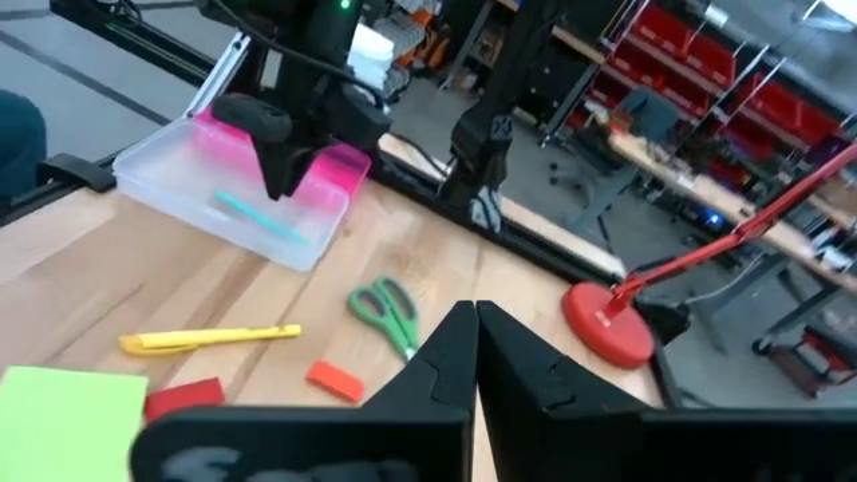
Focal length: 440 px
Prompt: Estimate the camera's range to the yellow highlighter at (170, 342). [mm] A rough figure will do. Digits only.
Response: 332

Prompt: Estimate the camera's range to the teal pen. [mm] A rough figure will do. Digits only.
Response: 485

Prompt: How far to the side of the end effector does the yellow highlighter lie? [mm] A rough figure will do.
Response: 211 left

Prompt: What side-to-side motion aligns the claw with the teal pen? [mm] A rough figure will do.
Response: 174 left

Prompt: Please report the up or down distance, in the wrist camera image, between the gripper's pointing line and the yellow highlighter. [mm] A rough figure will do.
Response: 131 down

